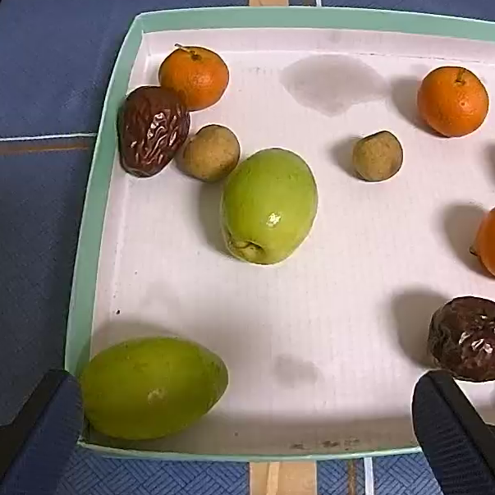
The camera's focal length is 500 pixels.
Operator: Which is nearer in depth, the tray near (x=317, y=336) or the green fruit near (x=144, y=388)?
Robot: It looks like the green fruit is nearer.
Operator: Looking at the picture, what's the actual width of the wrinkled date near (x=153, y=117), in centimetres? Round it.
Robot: Probably around 3 cm.
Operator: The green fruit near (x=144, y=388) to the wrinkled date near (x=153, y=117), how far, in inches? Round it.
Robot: Close to 5 in.
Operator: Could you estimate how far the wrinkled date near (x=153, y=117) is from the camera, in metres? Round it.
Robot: 0.22 m or so.
